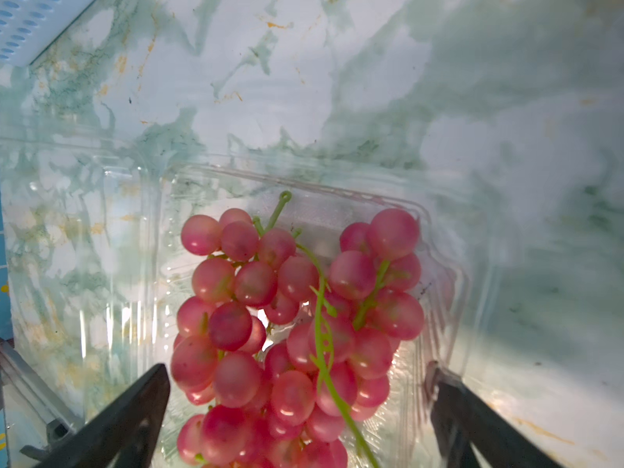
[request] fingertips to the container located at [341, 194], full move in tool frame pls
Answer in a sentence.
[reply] The gripper-frame move from the fingertips to the container located at [341, 194] is 0.026 metres to the right, 0.043 metres up and 0.066 metres forward.
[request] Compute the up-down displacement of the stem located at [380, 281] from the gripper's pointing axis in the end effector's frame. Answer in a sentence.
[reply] The up/down offset of the stem located at [380, 281] from the tool axis, in the end effector's frame, is 0.025 metres up.
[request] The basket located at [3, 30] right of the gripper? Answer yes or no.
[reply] no
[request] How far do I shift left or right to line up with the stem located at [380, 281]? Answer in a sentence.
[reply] The arm's lateral step to align the jaws with the stem located at [380, 281] is 0.035 metres to the right.
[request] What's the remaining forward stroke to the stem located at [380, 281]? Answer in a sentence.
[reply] Along the tool axis, the stem located at [380, 281] sits beyond the tool tip by 0.020 metres.
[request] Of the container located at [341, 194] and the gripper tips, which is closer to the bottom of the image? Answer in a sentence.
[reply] The gripper tips are closer to the bottom edge than the container located at [341, 194].
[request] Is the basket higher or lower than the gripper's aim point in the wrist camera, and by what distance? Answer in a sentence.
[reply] Aligning the fingers with the basket, as seen in the wrist camera, takes a vertical move of 0.131 metres up.
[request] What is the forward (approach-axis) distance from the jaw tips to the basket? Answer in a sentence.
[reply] Depth-wise, along the approach, the basket lies in front of the fingers by 0.214 metres.
